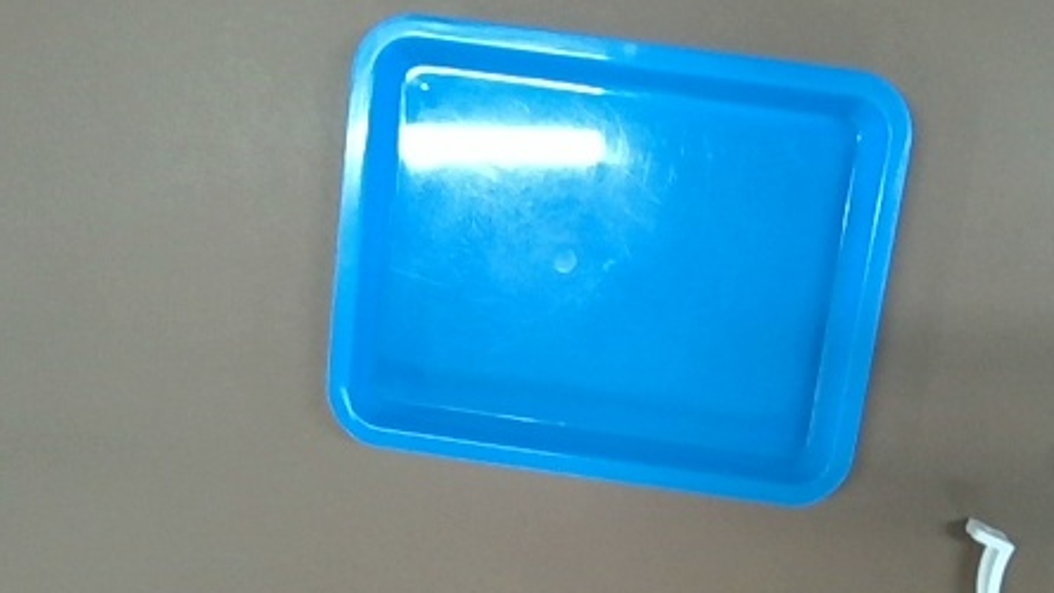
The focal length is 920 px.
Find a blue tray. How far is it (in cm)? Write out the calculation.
Position in the image: (613, 247)
Edge pixels: (341, 221), (882, 296)
Apparent size = sqrt((882 - 341)**2 + (296 - 221)**2) = 546 px
True size ~ 33.2 cm
Depth = focal length * true size / apparent size = 920 * 33.2 / 546 = 55.9 cm
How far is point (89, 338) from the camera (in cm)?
61.1
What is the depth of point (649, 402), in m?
0.599
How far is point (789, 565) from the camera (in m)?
0.613
